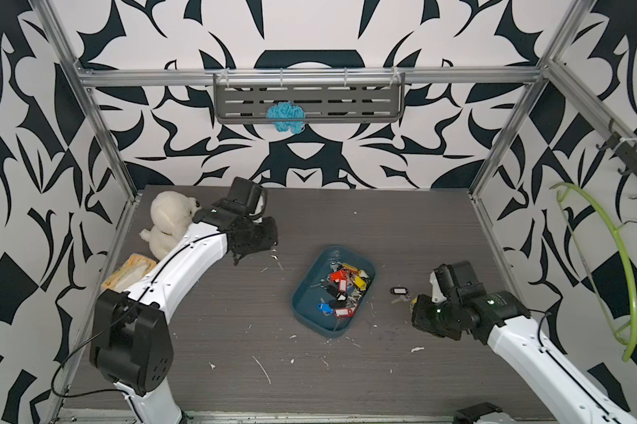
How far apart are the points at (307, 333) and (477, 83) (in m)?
0.813
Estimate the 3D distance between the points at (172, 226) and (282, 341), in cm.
39.9
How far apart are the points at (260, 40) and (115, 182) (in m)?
0.650
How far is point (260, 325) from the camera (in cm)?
92.5
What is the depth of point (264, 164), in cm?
118.8
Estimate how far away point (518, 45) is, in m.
0.908
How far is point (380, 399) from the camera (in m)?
0.822
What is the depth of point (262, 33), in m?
0.875
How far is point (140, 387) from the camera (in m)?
0.470
